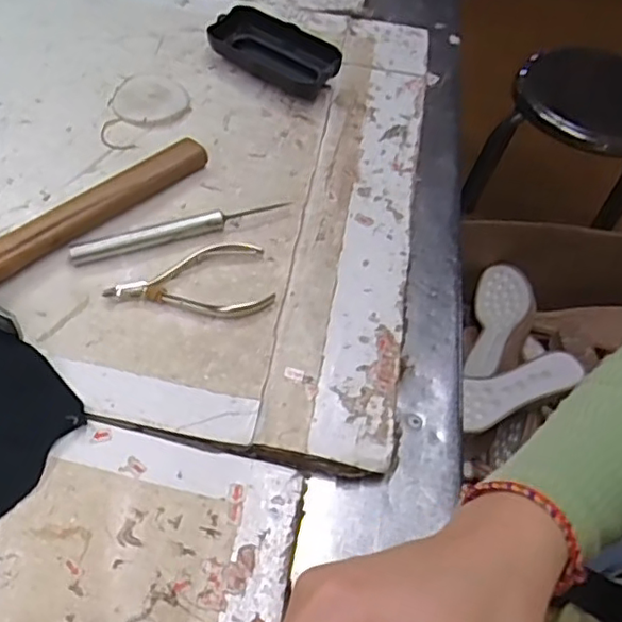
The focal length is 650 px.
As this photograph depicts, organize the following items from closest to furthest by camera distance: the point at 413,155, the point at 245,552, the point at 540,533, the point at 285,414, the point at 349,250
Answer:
the point at 540,533
the point at 245,552
the point at 285,414
the point at 349,250
the point at 413,155

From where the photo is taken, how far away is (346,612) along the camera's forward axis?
0.22m

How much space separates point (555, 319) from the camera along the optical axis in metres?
1.06

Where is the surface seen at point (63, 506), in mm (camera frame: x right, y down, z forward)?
(-122, 96, 313)

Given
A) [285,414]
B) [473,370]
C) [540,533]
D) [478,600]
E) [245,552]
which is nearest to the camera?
[478,600]

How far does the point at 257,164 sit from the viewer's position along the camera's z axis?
0.47 meters

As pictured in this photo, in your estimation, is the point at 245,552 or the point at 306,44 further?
the point at 306,44

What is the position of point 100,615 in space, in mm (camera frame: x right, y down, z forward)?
(-94, 136, 288)

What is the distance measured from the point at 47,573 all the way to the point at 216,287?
7.29 inches

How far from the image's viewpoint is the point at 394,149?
0.50 meters

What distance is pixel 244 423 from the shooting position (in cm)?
35.1

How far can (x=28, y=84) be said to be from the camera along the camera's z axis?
49.7cm

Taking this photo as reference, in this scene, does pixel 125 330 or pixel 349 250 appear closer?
pixel 125 330

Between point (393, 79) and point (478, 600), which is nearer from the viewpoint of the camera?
point (478, 600)

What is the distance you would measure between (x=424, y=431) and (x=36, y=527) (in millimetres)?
213

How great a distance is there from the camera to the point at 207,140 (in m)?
0.49

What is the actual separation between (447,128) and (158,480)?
1.242ft

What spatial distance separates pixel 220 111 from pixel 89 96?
4.16 inches

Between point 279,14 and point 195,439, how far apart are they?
0.43m

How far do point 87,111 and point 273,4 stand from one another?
0.737 feet

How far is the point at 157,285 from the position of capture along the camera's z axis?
39.8 cm

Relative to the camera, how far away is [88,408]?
1.137ft

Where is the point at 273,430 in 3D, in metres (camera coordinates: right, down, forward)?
(-0.021, 0.064, 0.354)
